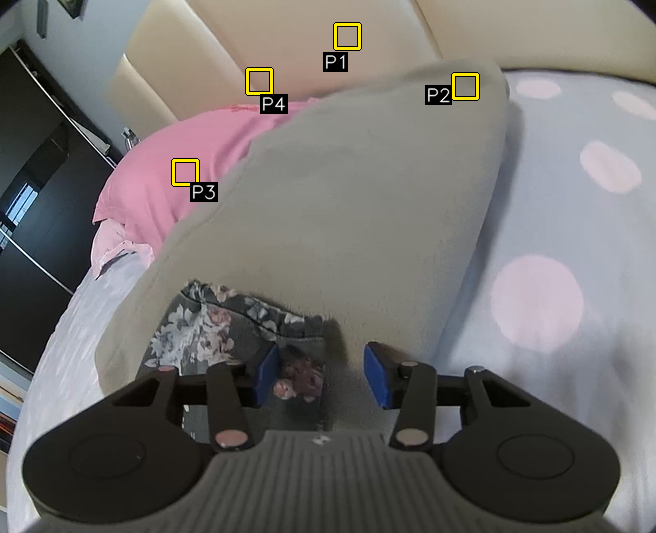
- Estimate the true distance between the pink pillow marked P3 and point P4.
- 35.1 centimetres
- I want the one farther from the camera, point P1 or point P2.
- point P1
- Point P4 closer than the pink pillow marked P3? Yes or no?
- no
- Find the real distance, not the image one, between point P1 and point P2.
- 33.1 centimetres
